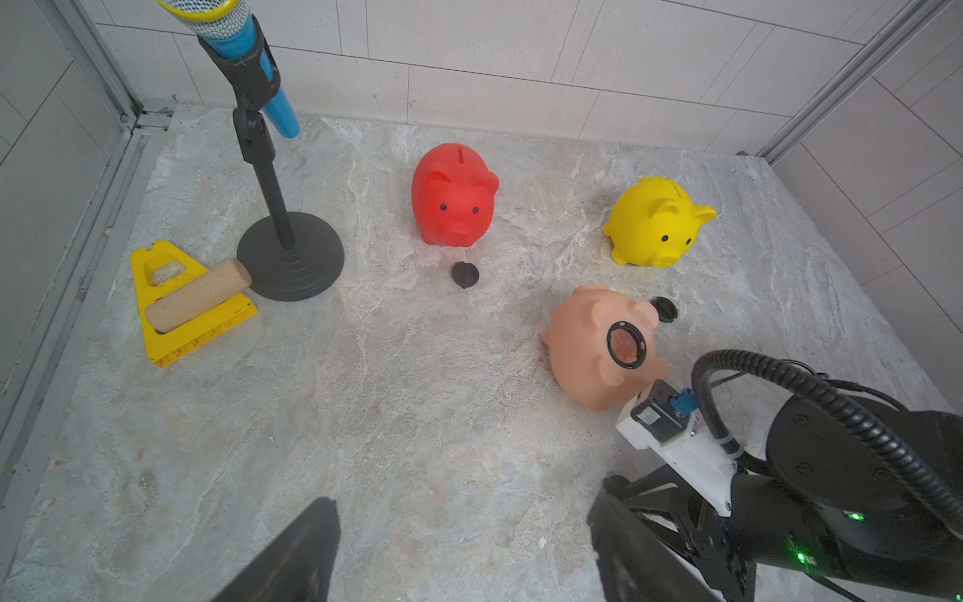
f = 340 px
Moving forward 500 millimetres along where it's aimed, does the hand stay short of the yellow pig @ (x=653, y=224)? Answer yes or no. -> no
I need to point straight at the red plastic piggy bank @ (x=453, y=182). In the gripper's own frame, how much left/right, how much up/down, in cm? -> Move the gripper 1.5 centimetres left and 4.4 centimetres up.
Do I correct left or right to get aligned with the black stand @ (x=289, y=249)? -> That's left.
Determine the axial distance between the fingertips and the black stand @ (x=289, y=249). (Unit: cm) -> About 30.0 centimetres, forward only.
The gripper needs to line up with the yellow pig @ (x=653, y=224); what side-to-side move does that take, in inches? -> Estimate: 9.4 inches right.
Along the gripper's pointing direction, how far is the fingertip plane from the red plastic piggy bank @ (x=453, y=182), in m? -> Estimated 0.329 metres.
